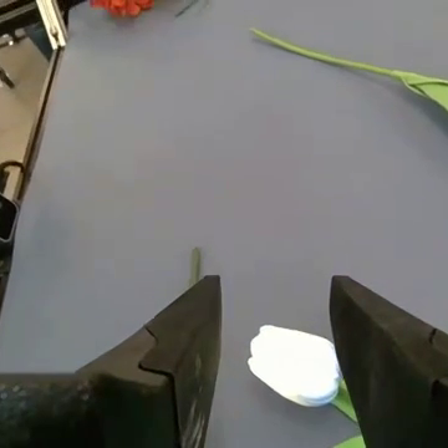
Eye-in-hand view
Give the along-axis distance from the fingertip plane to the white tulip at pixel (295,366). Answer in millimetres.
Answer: Approximately 65 millimetres.
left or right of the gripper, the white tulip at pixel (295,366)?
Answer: Right.
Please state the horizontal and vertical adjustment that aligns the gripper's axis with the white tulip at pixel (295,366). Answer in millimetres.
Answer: 16 millimetres right, then 78 millimetres down.
